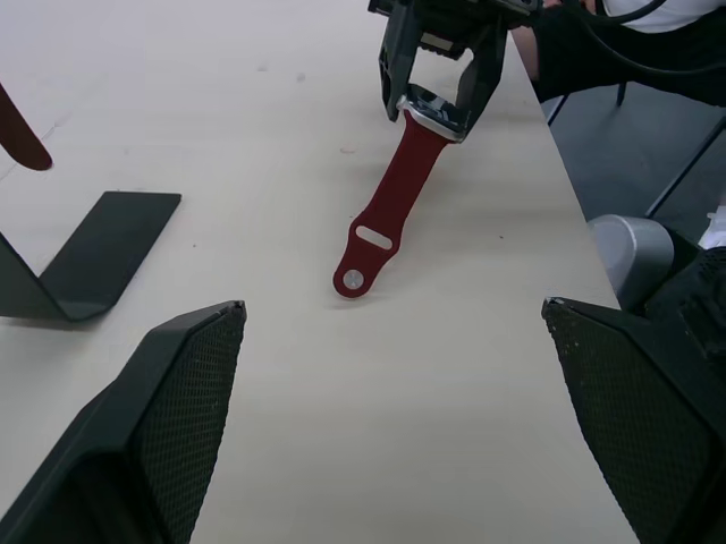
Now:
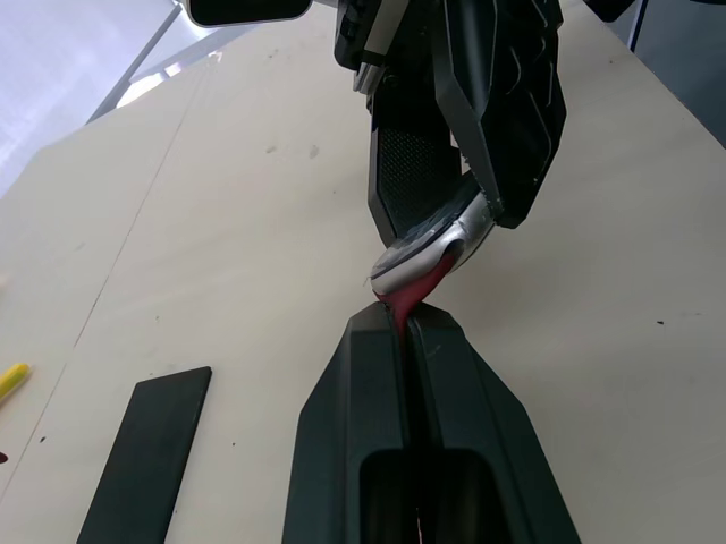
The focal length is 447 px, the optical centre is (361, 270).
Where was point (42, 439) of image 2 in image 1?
out of view
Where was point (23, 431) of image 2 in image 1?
out of view
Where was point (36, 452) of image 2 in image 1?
out of view
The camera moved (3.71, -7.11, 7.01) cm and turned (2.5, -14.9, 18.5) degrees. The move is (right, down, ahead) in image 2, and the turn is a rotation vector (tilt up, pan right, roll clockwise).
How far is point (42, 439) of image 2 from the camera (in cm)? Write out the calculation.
In image 1: out of view, so can't triangulate
Depth by eye ≈ 32.1 cm
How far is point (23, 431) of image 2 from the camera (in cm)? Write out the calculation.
In image 1: out of view, so can't triangulate
Depth by eye ≈ 33.7 cm
